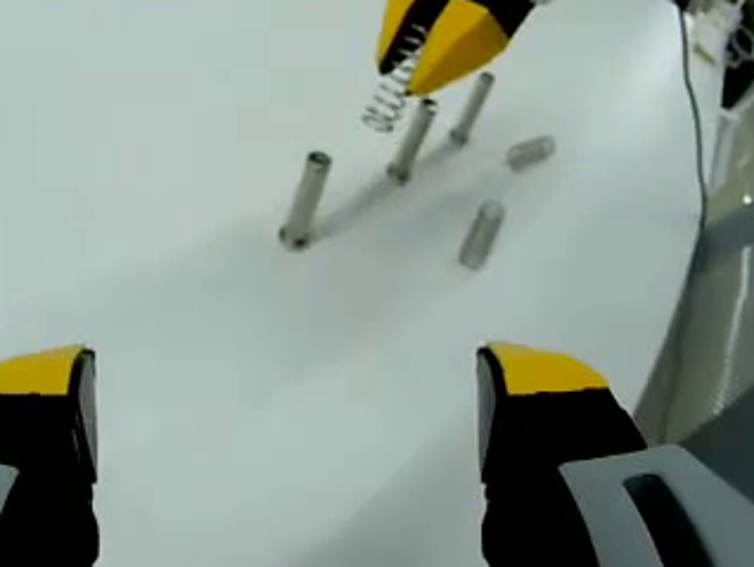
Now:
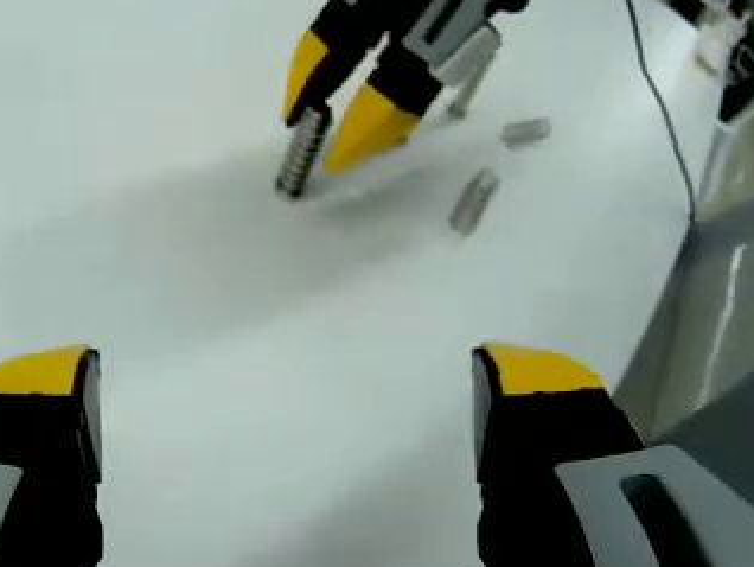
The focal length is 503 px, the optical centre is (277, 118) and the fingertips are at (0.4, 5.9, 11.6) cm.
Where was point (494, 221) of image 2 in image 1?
[504, 249]
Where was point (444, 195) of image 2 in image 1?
[451, 229]
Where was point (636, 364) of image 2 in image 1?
[653, 381]
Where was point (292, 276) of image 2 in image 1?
[305, 326]
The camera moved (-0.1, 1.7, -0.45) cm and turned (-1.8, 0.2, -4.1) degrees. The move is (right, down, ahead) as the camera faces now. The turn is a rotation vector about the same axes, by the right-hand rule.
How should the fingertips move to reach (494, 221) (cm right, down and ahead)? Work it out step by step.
Match in image 1: (504, 249)
Lens distortion: too large to triangulate
Estimated depth ≈ 29.1 cm
Right of the camera ≈ 13.6 cm
Down from the camera ≈ 6.4 cm
Offset = (right, down, depth) - fingertips = (13.6, 6.4, 29.1) - (0.4, 5.9, 11.6) = (13.2, 0.5, 17.5) cm
Between the fingers? no
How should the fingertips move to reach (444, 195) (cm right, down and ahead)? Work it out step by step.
Match in image 1: (451, 229)
Lens distortion: too large to triangulate
Estimated depth ≈ 29.8 cm
Right of the camera ≈ 10.4 cm
Down from the camera ≈ 4.8 cm
Offset = (right, down, depth) - fingertips = (10.4, 4.8, 29.8) - (0.4, 5.9, 11.6) = (10.0, -1.1, 18.2) cm
Between the fingers? no
